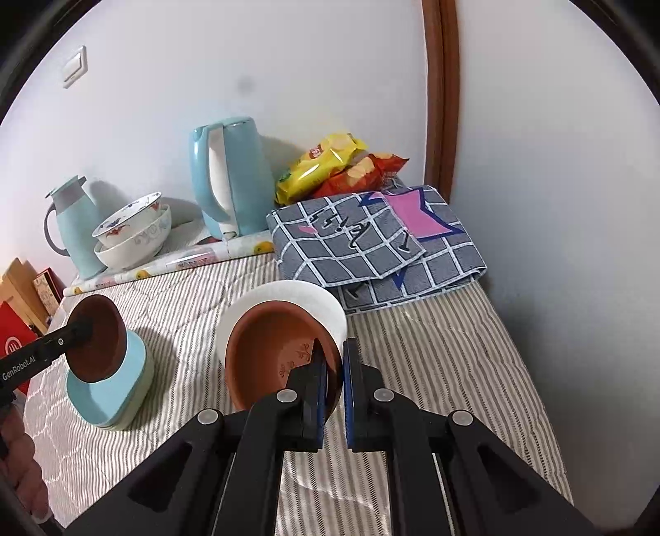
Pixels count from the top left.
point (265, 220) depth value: 420 millimetres
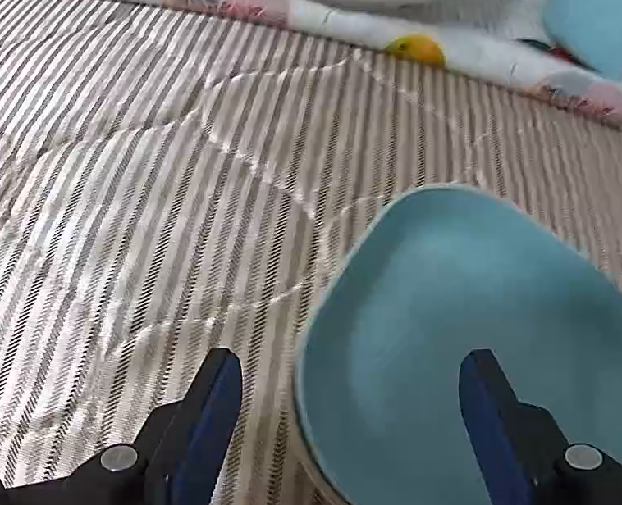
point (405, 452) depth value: 162 millimetres
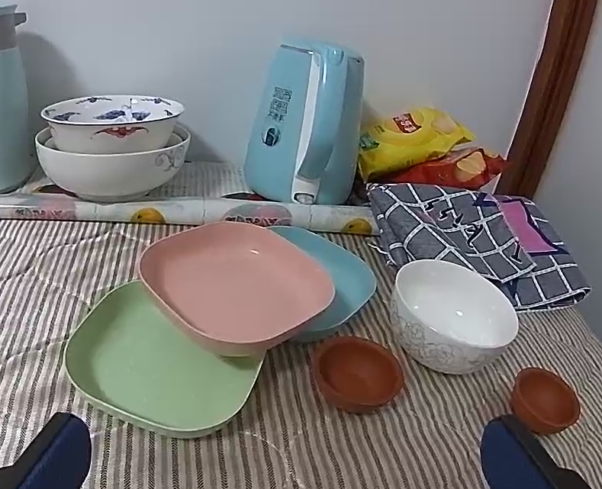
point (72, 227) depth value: 486 millimetres
